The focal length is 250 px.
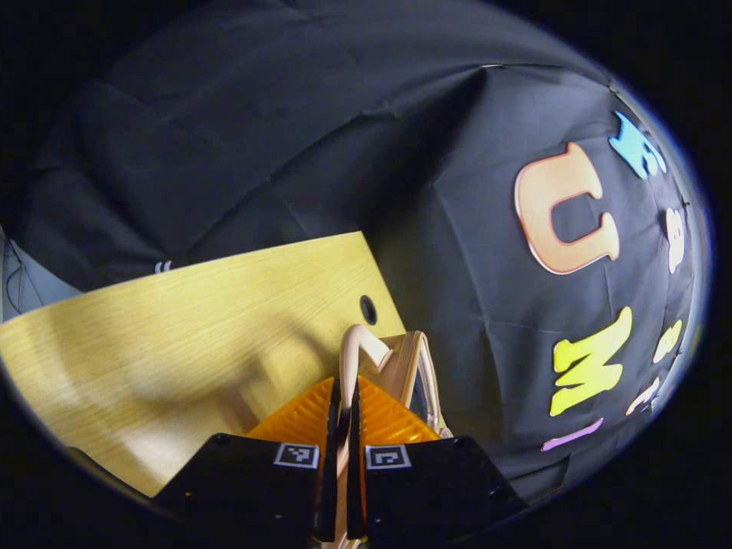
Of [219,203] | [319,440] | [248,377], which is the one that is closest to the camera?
[319,440]

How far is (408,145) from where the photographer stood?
43.1cm

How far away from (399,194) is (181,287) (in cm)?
44.1

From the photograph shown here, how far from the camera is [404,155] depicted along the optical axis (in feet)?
1.45

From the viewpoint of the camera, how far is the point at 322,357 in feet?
0.80

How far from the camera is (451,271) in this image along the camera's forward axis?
48.0cm

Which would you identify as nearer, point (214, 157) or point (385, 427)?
point (385, 427)

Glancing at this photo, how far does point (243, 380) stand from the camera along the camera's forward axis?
14.6cm

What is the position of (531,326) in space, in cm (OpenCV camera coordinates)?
(37.5, 13.0, 44.9)

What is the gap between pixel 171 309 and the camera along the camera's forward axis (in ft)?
0.39

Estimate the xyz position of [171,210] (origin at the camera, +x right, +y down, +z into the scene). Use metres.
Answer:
(-0.495, -0.191, 0.461)

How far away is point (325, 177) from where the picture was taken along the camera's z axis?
1.616 ft

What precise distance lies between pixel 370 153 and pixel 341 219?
0.18 m

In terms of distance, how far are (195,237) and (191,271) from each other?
0.56 metres

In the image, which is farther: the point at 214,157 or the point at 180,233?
the point at 180,233

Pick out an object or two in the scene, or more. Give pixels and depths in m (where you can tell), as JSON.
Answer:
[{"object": "suitcase", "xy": [413, 366]}, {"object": "wooden table", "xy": [173, 328], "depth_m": 0.116}]

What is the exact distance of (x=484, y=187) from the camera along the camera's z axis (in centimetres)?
41.6

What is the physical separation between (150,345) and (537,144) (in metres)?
0.67
